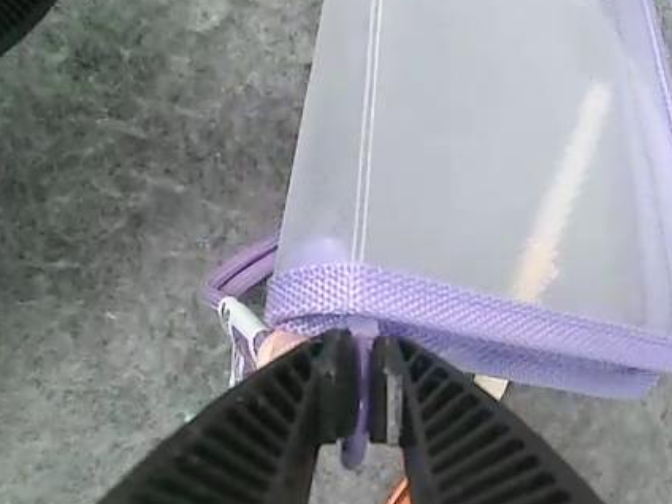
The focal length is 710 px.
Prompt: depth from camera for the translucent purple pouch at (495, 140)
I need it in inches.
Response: 8.5 in

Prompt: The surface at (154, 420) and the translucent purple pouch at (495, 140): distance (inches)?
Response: 5.7 in

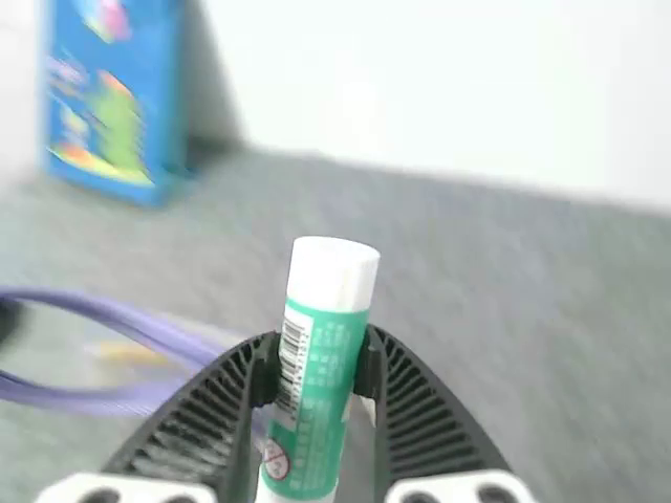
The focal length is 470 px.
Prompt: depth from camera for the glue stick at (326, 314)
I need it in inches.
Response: 4.7 in

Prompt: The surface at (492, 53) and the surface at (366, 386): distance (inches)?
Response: 15.7 in

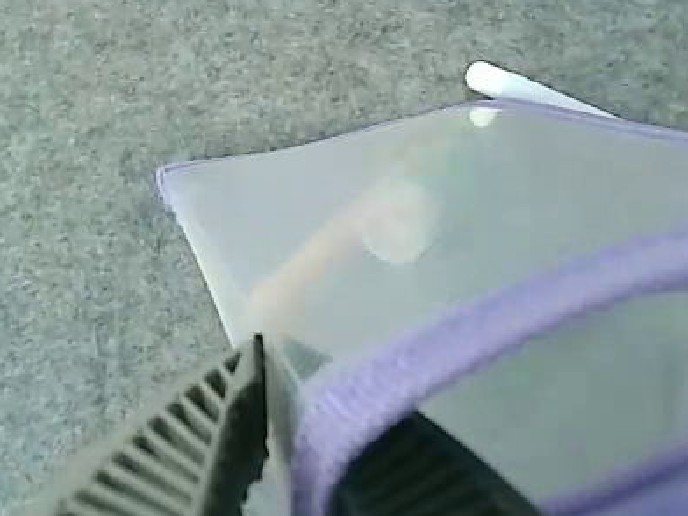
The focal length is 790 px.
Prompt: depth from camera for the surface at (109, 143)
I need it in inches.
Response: 12.3 in

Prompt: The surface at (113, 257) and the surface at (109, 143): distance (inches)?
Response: 1.9 in

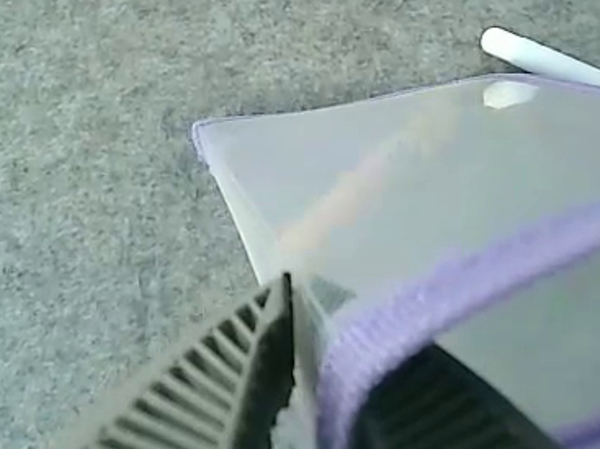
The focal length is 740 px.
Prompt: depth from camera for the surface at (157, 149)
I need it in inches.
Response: 12.4 in

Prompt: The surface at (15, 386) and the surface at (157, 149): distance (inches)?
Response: 4.2 in

